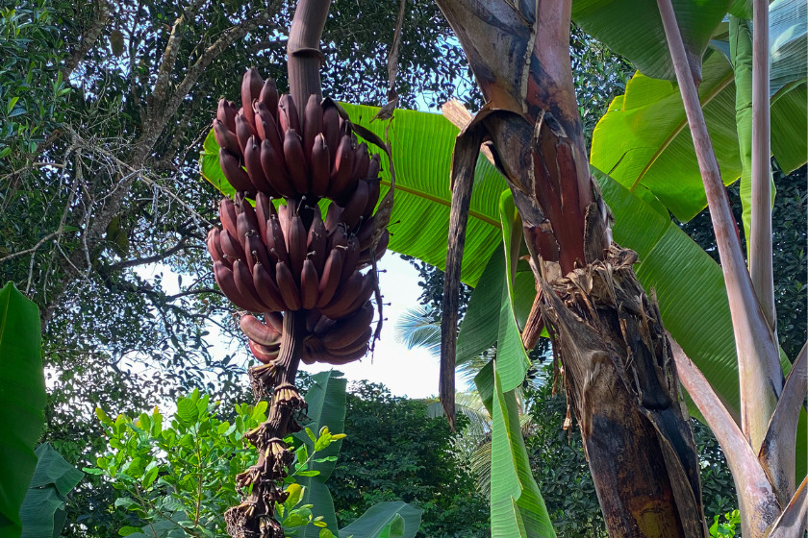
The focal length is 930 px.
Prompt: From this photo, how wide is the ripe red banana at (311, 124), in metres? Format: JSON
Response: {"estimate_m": 0.04}

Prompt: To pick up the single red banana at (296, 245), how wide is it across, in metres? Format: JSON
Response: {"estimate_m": 0.04}

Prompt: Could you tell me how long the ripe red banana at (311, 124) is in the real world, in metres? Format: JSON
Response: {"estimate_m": 0.14}

